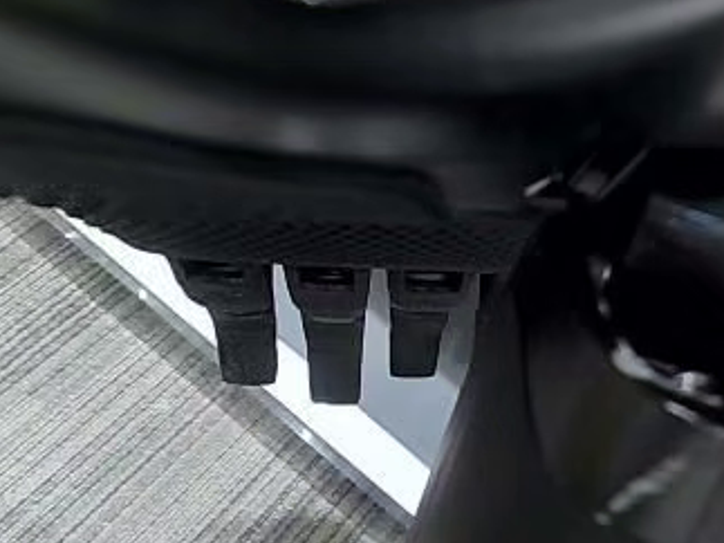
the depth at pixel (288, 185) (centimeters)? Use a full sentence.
The estimated depth of pixel (288, 185) from the camera is 7 cm.
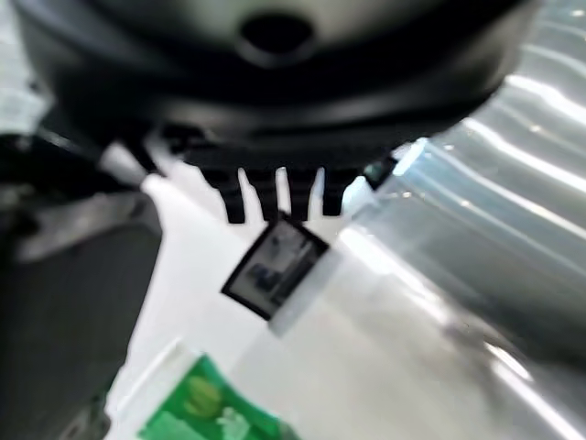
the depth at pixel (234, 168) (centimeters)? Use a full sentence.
The estimated depth of pixel (234, 168) from the camera is 8 cm.
